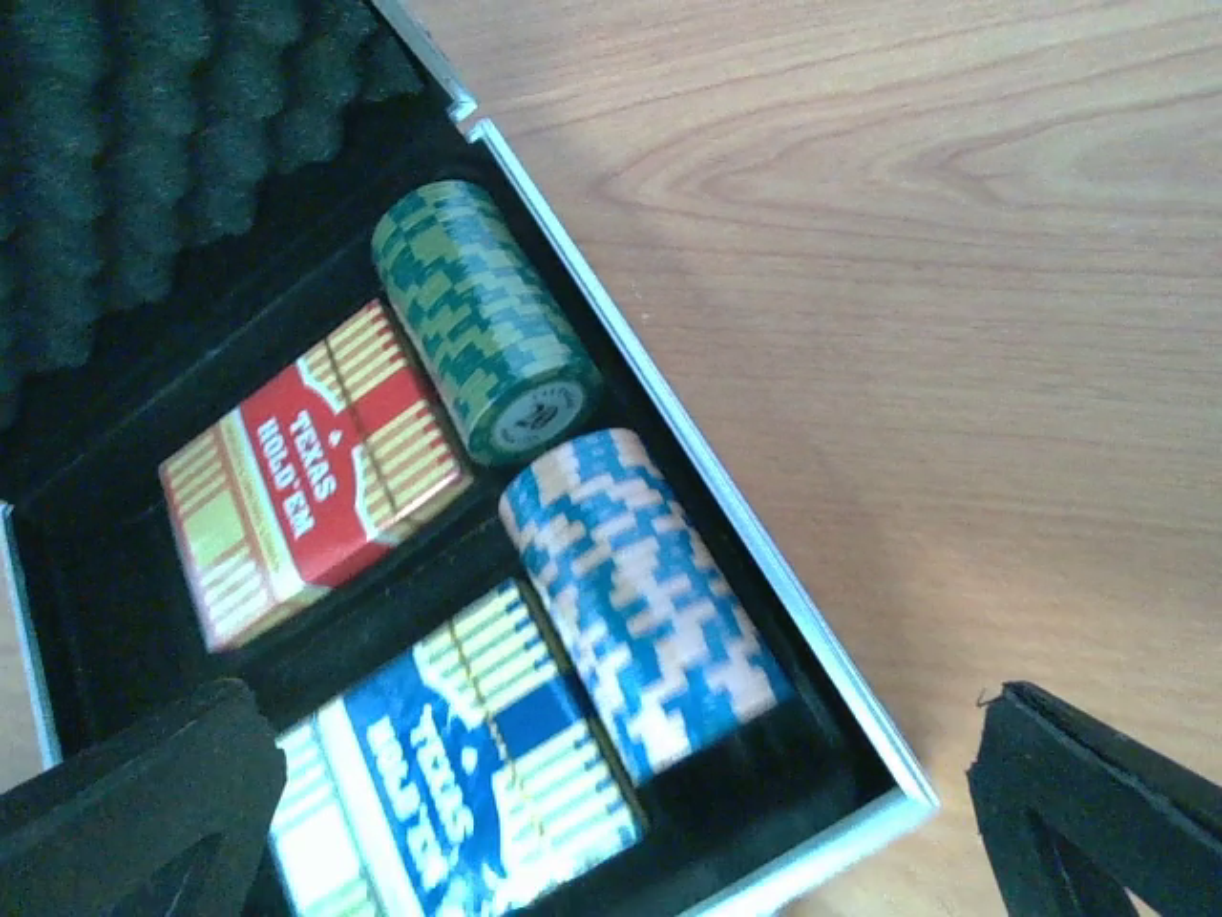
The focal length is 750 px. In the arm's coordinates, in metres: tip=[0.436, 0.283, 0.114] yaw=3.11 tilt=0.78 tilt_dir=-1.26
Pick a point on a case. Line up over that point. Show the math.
Case: pixel (816, 784)
Going straight down, the gripper lands at: (712, 705)
Offset right in the image ≈ 0.017 m
Offset up in the image ≈ -0.015 m
Image right, in the arm's axes = (cos(yaw), sin(yaw)) = (cos(3.11), sin(3.11)) = (-1.000, 0.032)
Image up, in the arm's axes = (-sin(yaw), cos(yaw)) = (-0.032, -1.000)
Move = offset right × image right + offset up × image up = 0.017 × (-1.000, 0.032) + (-0.015) × (-0.032, -1.000) = (-0.017, 0.016) m
Goal = tip + move = (0.436, 0.283) + (-0.017, 0.016) = (0.419, 0.299) m
Distance to move = √((-0.017)² + 0.016²) = 0.023 m
Lined up before moving (within 0.02 m)? 0.023 ≥ 0.02, so no
